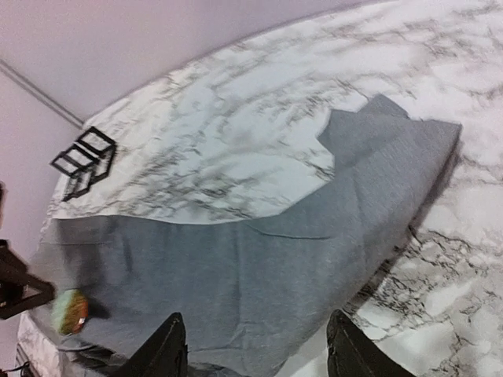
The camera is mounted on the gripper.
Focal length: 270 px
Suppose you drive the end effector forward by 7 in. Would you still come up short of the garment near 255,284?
no
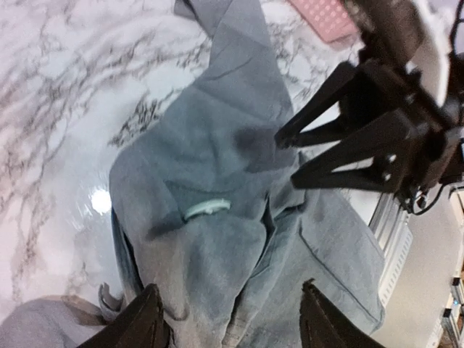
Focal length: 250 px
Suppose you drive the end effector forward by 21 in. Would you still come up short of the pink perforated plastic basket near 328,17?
no
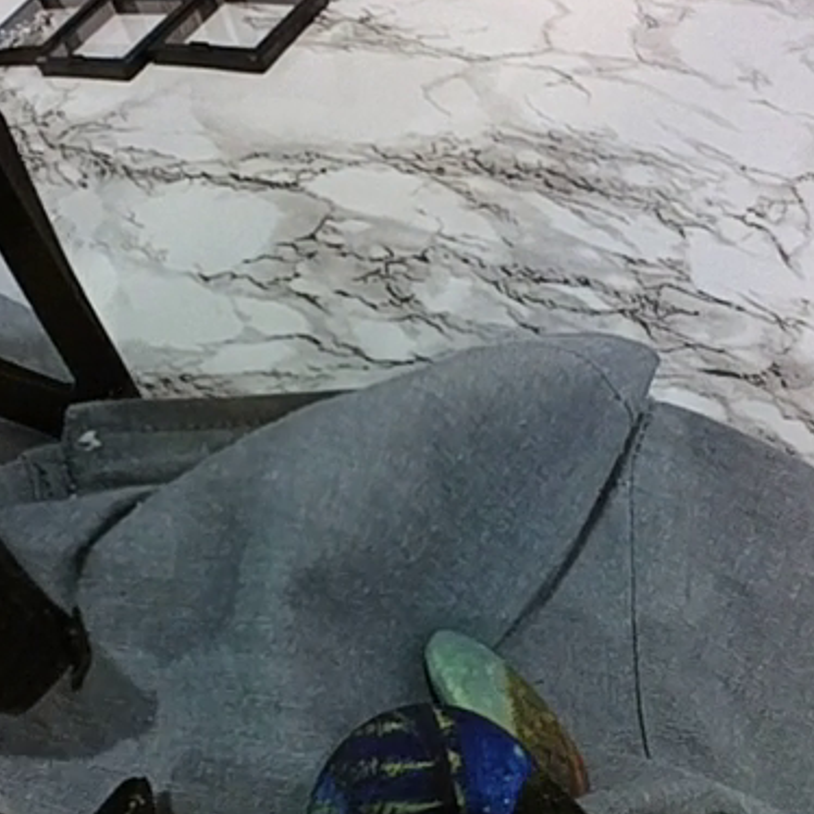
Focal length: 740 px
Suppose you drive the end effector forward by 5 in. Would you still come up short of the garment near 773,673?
no
